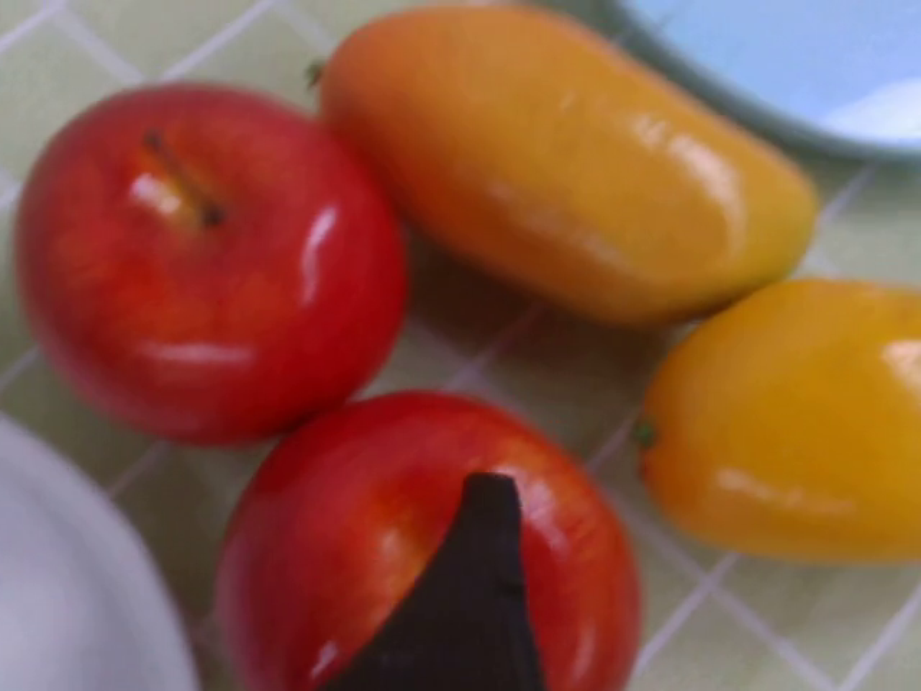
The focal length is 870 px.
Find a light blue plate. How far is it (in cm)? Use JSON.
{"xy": [820, 72], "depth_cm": 26.1}
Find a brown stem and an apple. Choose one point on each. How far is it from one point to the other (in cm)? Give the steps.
Brown stem: pixel (212, 215), depth ~ 16.4 cm
Apple: pixel (212, 262), depth ~ 16.1 cm
Difference across the image ~ 0.9 cm
Depth difference = 16.4 - 16.1 = 0.3 cm
Distance = sqrt(difference across the image**2 + depth difference**2) = sqrt(0.9**2 + 0.3**2) = 0.9 cm
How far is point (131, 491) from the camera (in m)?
0.21
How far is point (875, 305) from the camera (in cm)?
17.5
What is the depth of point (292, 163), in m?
0.17
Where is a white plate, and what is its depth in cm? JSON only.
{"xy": [88, 615], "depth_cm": 20.5}
